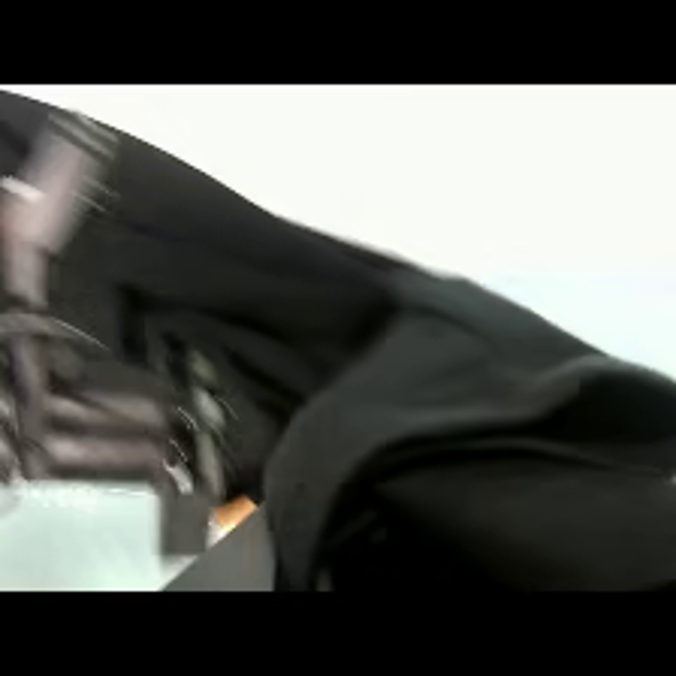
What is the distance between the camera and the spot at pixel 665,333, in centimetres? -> 30.6 cm
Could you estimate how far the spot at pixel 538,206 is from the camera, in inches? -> 12.9 in
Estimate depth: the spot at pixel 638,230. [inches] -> 12.1 in
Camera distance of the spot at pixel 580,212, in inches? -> 12.5 in
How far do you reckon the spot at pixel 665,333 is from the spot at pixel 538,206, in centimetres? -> 8.1 cm
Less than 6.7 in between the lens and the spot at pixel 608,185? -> no
